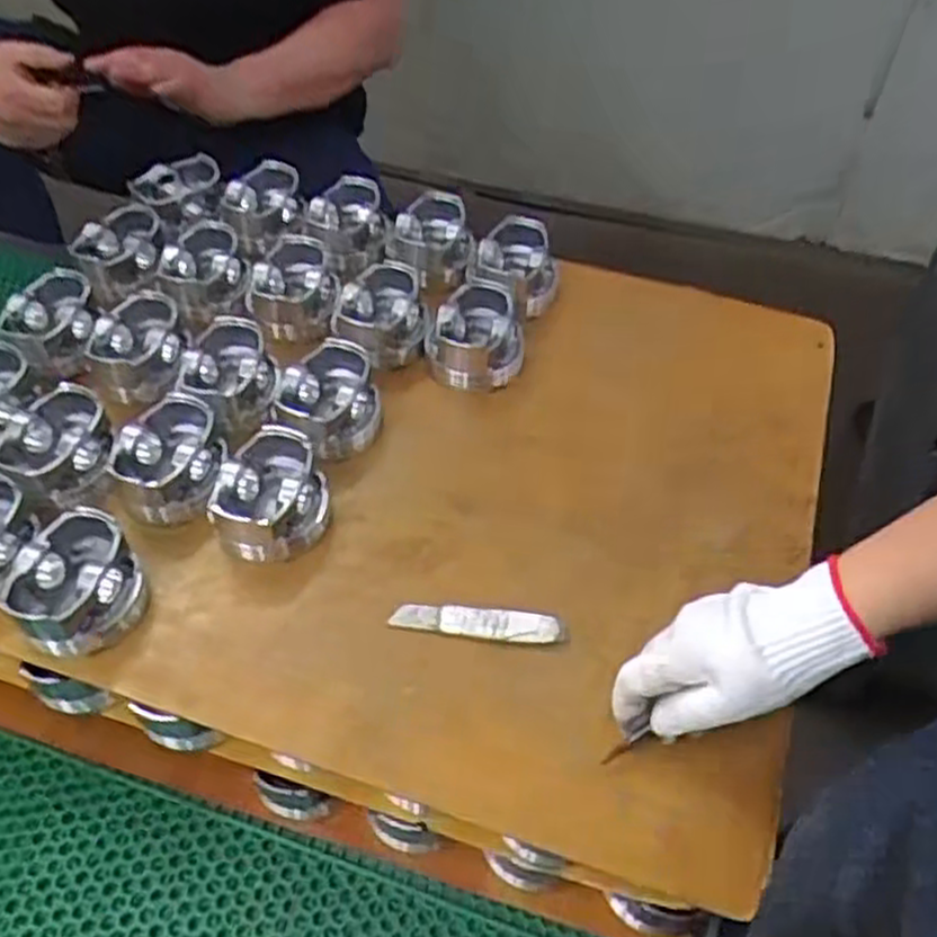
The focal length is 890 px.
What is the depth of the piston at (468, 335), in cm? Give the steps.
Opposite edges: (474, 278), (474, 390)
Actual size across the view ≈ 9.2 cm
Apparent size = 390 − 278 = 112 px
Distance from the camera = focal length × actual size / apparent size = 890 × 9.2 / 112 = 73.1 cm
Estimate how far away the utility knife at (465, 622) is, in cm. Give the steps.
Opposite edges: (391, 615), (563, 632)
Actual size across the view ≈ 11.3 cm
Apparent size = √((563 − 391)² + (632 − 615)²) = 173 px
Distance from the camera = focal length × actual size / apparent size = 890 × 11.3 / 173 = 58.1 cm
